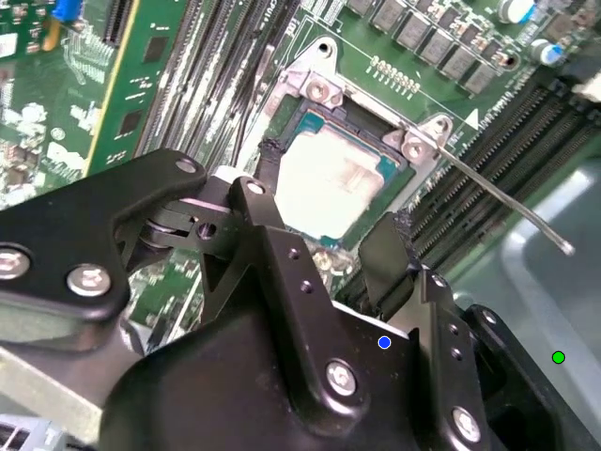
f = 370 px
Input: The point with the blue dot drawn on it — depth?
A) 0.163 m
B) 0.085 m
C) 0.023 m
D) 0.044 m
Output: B) 0.085 m
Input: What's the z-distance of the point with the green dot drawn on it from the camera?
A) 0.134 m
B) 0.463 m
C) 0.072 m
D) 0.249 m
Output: A) 0.134 m
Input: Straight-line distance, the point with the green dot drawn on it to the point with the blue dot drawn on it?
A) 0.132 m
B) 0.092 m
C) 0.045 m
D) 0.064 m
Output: B) 0.092 m
